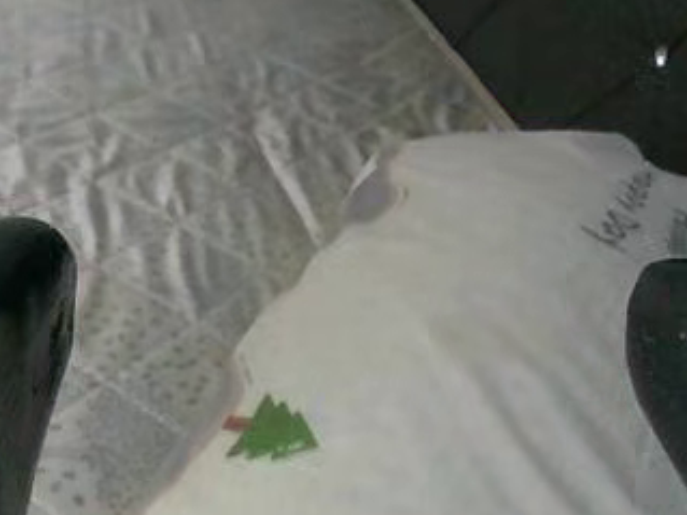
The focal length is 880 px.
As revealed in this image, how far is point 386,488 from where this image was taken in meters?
0.383

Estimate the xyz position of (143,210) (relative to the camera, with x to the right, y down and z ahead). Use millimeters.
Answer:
(-176, -42, 757)

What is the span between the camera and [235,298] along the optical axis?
2.272 ft

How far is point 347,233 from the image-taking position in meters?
0.562

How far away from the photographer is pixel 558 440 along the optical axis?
1.323ft

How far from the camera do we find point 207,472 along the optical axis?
0.411 m

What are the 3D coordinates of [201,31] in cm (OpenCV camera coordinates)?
(-17.9, -28.5, 108.3)

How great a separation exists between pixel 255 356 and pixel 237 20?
75.2 centimetres

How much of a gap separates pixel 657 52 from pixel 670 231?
0.981ft

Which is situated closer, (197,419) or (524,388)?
(524,388)

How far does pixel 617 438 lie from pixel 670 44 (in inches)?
20.18

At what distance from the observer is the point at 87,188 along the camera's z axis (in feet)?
2.511

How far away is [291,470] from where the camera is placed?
15.62 inches

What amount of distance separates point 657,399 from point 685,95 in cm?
75.9

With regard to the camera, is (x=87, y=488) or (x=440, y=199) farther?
(x=440, y=199)

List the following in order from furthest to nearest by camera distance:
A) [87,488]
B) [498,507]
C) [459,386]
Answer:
[87,488], [459,386], [498,507]

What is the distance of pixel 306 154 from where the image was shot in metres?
0.899

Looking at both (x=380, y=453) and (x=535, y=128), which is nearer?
(x=380, y=453)

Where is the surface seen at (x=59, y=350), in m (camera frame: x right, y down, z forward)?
(-0.032, 0.010, 0.097)

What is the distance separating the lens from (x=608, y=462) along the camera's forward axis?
40.0 centimetres

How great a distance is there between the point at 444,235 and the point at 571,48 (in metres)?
0.499

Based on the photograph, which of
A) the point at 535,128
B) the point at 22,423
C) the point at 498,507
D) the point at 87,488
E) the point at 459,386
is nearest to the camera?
the point at 22,423

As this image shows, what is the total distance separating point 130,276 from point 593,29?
0.547 metres
